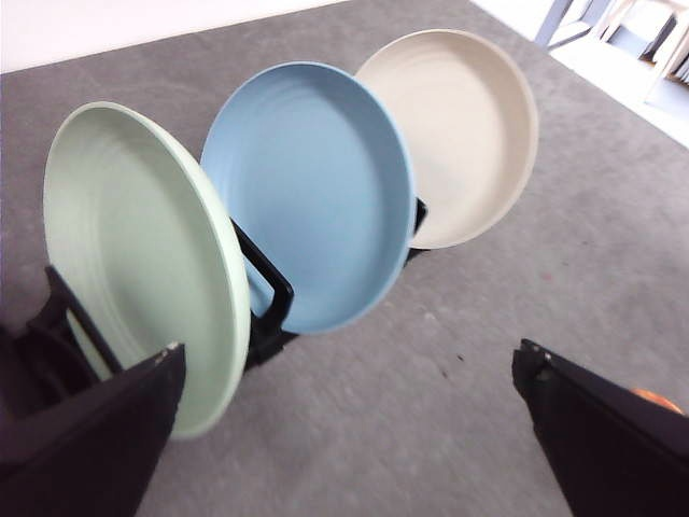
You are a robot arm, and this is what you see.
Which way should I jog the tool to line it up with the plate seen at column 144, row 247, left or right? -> left
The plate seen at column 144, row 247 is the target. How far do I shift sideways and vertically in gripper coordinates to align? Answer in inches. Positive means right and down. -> [-5.5, 1.4]
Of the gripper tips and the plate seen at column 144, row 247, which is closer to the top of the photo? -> the plate seen at column 144, row 247
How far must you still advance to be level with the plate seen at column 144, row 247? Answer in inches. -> 7.8
